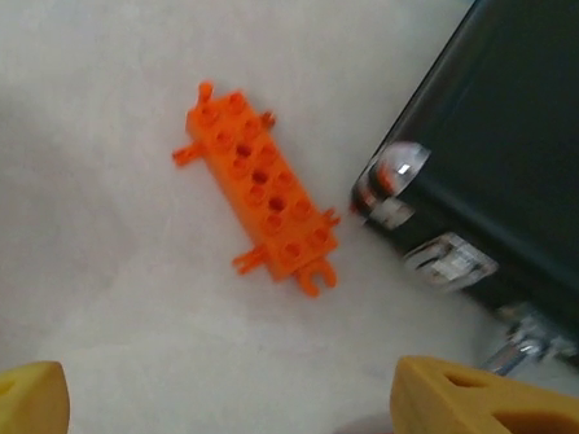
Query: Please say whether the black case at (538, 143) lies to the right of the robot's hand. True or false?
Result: true
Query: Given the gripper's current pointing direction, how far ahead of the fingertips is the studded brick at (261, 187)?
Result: 6 in
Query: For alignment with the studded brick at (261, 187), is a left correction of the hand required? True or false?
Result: false
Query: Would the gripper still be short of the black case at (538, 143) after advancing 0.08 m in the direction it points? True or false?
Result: true
